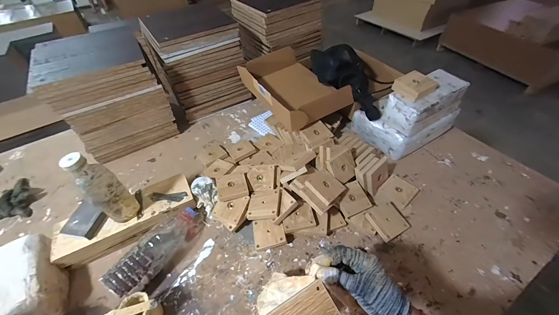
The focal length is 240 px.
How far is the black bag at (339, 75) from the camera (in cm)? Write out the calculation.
Edges: (310, 58), (381, 113)
Physical size ≈ 31.9 cm
Size in the image = √((381 - 310)² + (113 - 58)²) = 90 px
Distance = focal length · physical size / size in the image = 240 · 31.9 / 90 = 85.1 cm
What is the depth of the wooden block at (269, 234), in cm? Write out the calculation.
Edges: (253, 236), (284, 230)
Physical size ≈ 8.2 cm
Size in the image = √((284 - 253)² + (236 - 230)²) = 32 px
Distance = focal length · physical size / size in the image = 240 · 8.2 / 32 = 61.5 cm
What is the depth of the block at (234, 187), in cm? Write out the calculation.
Edges: (217, 190), (247, 183)
Physical size ≈ 8.8 cm
Size in the image = √((247 - 217)² + (190 - 183)²) = 31 px
Distance = focal length · physical size / size in the image = 240 · 8.8 / 31 = 68.1 cm
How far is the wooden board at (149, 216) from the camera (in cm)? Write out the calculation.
Edges: (51, 252), (191, 192)
Physical size ≈ 41.8 cm
Size in the image = √((191 - 51)² + (252 - 192)²) = 152 px
Distance = focal length · physical size / size in the image = 240 · 41.8 / 152 = 66.0 cm
